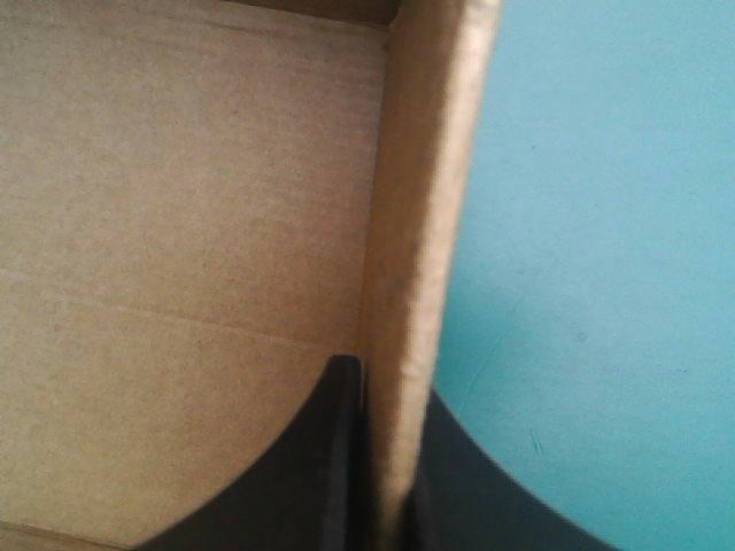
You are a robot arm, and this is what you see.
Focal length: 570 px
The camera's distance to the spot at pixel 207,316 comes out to 17.2 centimetres.
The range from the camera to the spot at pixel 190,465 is 17.9 centimetres.
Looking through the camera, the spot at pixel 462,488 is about 7.3 centimetres away.
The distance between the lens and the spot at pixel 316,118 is 15.7 centimetres.
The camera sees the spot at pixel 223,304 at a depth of 17.0 centimetres.
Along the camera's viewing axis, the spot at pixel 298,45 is 15.4 centimetres out.
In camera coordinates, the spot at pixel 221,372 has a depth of 17.4 centimetres.
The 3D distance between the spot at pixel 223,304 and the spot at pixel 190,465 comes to 5.3 centimetres.
